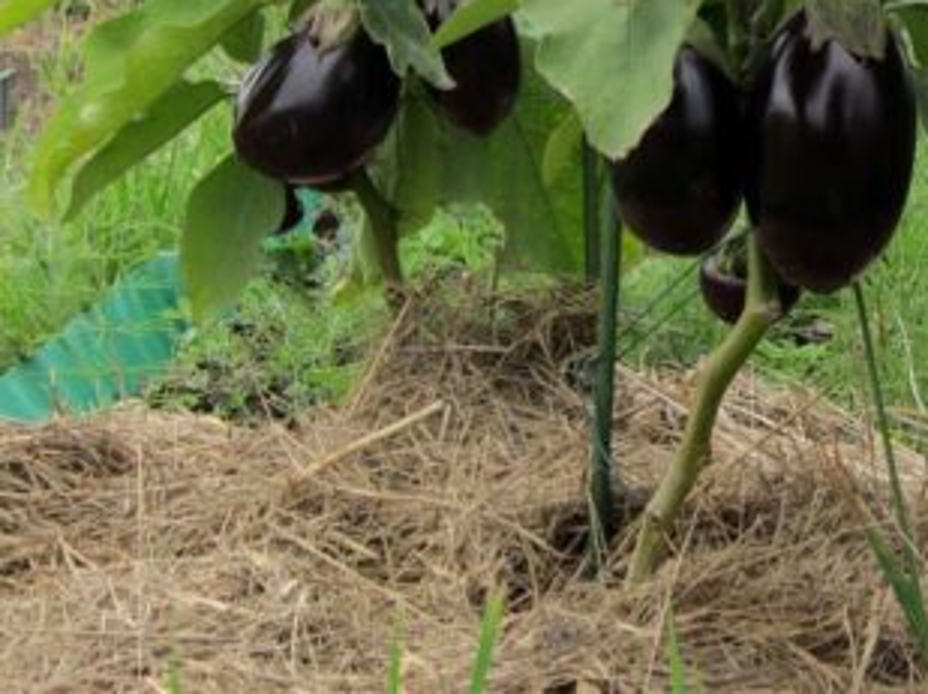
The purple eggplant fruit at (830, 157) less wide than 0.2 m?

yep

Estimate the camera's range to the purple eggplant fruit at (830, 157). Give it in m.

about 1.70 m

